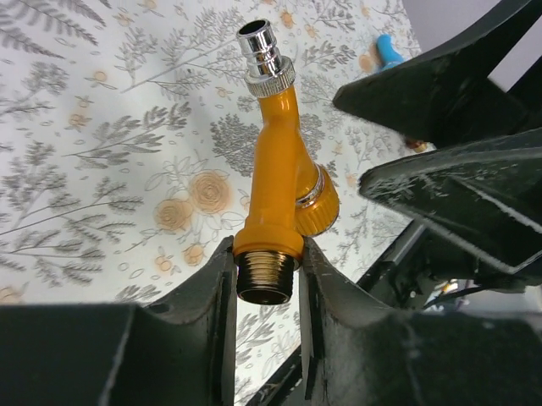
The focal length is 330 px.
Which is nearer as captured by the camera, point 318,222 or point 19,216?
point 318,222

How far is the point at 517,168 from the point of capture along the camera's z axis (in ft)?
0.408

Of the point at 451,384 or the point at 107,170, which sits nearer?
the point at 451,384

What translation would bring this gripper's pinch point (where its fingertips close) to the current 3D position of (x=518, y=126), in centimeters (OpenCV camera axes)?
(12.8, -6.0, 2.1)

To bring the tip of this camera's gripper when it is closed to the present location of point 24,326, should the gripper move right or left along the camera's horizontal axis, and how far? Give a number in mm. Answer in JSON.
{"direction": "left", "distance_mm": 23}

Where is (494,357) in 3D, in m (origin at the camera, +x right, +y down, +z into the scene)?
(0.020, 0.014, 0.031)

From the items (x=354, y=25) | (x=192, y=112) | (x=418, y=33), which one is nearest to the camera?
(x=192, y=112)

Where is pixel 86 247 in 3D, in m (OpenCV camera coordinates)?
(-0.136, 0.031, 0.237)

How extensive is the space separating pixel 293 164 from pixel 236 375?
0.228 metres

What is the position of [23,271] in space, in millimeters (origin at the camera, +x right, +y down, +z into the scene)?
(-165, 44, 214)

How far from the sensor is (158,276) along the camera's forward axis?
0.867 feet

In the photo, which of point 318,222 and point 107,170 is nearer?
point 318,222

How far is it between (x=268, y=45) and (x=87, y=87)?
0.182 metres

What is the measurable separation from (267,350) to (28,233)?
21.9 centimetres

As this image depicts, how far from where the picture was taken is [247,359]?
0.984 feet

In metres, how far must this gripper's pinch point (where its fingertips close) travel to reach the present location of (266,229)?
0.034

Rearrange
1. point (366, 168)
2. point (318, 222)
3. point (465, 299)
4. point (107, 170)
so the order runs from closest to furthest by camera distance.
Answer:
1. point (318, 222)
2. point (107, 170)
3. point (366, 168)
4. point (465, 299)

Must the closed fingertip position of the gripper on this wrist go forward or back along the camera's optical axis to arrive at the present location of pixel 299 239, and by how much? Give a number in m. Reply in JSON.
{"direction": "back", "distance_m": 0.027}

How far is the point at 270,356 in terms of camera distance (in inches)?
12.37

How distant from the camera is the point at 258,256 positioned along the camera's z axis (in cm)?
11.4

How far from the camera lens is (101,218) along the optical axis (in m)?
0.246

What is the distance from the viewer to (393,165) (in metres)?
0.133

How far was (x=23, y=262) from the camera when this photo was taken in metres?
0.215

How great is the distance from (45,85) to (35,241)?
0.112 metres

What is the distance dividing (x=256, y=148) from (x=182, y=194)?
0.154m

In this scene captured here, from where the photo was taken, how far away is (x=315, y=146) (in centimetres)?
38.9

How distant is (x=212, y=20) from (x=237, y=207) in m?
0.189
